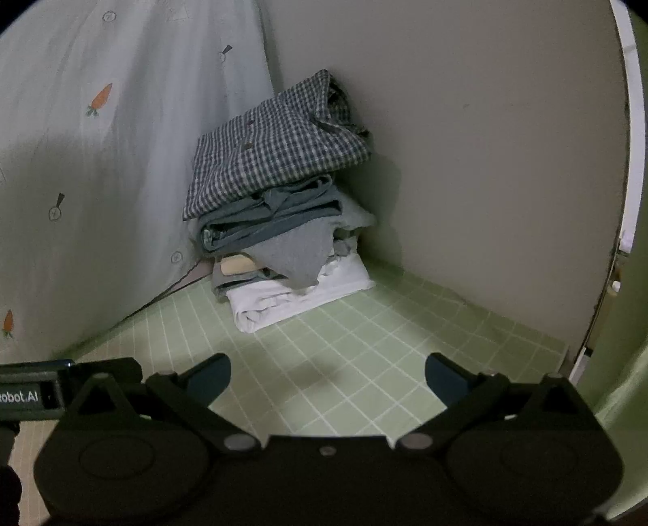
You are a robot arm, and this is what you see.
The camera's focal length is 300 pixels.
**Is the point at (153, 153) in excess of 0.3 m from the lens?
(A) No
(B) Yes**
B

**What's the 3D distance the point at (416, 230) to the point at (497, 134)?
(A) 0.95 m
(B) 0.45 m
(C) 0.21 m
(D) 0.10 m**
C

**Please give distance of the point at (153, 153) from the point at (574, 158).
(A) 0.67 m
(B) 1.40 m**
A

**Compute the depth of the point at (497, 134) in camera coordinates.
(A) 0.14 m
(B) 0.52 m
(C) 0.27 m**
C

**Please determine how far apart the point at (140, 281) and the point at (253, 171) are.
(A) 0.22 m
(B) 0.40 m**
B

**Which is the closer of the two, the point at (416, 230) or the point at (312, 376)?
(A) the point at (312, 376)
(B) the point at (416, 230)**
A

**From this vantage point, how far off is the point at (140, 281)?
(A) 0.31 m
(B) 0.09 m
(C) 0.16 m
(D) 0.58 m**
D

